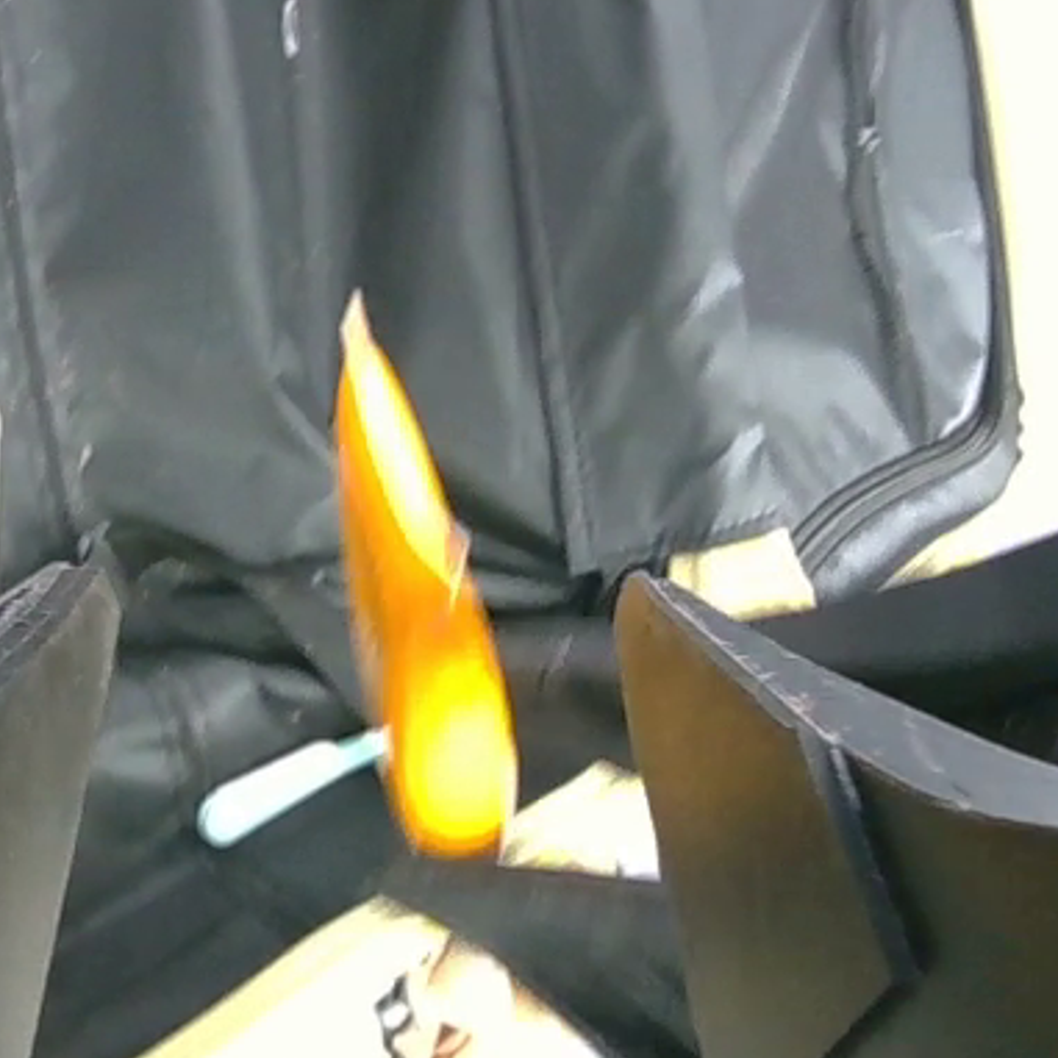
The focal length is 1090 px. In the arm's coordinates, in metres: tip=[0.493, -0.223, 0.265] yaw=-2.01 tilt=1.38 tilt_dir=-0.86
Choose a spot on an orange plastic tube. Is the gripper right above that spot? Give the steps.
Orange plastic tube: pixel (423, 637)
Spot straight below the gripper: (361, 583)
Gap right in the picture ≈ 0.011 m
Gap up in the picture ≈ -0.006 m
Picture right, in the arm's axes = (cos(yaw), sin(yaw)) = (cos(-2.01), sin(-2.01)) = (-0.425, -0.905)
Picture up, in the arm's axes = (-sin(yaw), cos(yaw)) = (0.905, -0.425)
Move = gap right × picture right + gap up × picture up = 0.011 × (-0.425, -0.905) + (-0.006) × (0.905, -0.425) = (-0.010, -0.007) m
New position = tip + move = (0.493, -0.223) + (-0.010, -0.007) = (0.483, -0.230) m
Length of the move = √((-0.010)² + (-0.007)²) = 0.012 m
Lined up (within 0.02 m)? 0.012 < 0.02, so yes
